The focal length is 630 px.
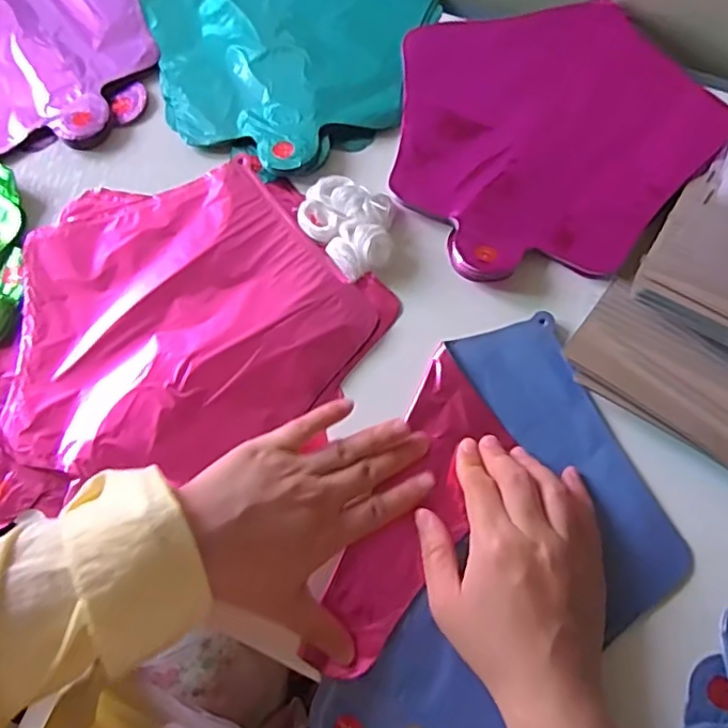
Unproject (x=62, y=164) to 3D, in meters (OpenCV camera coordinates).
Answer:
(-0.231, -0.153, 0.469)

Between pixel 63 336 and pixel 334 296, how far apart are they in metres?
0.182

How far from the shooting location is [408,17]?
20.27 inches

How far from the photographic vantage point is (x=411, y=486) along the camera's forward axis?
37.4 centimetres

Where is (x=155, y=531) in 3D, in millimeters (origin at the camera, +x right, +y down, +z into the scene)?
(-95, 76, 285)

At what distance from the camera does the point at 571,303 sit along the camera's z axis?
1.377 ft

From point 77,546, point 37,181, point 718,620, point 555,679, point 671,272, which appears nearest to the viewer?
point 77,546

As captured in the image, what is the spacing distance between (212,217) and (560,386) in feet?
0.853

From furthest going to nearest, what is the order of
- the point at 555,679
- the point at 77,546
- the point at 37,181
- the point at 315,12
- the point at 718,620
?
the point at 315,12 > the point at 37,181 > the point at 718,620 > the point at 555,679 > the point at 77,546

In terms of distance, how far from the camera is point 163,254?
1.424ft

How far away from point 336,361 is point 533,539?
158mm

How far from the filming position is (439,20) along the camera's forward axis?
518 mm

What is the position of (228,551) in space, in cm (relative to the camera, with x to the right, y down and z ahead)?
(-6.7, 9.1, 31.0)

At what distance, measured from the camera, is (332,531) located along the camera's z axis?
34.4 centimetres

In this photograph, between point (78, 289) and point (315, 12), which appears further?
point (315, 12)

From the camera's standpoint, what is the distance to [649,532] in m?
0.370

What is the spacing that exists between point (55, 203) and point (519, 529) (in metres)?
0.389

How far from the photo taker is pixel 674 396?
15.76 inches

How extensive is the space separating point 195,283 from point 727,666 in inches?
14.99

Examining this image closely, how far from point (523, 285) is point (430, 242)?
0.069 m

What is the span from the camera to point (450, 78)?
1.588 feet

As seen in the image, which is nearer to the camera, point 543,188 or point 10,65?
point 543,188
